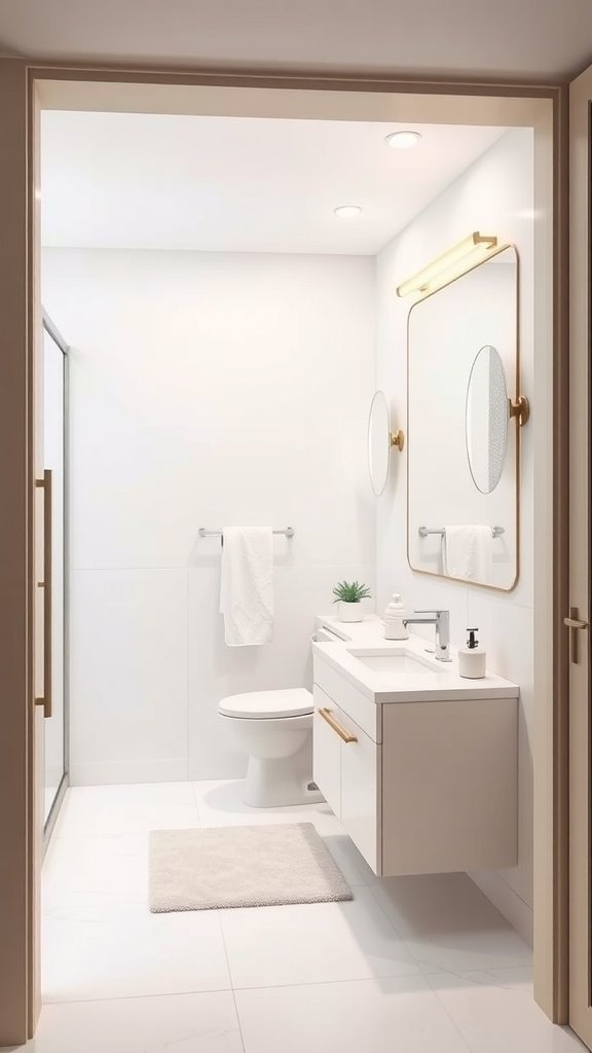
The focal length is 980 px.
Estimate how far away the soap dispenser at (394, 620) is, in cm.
376.8
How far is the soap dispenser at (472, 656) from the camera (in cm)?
297.7
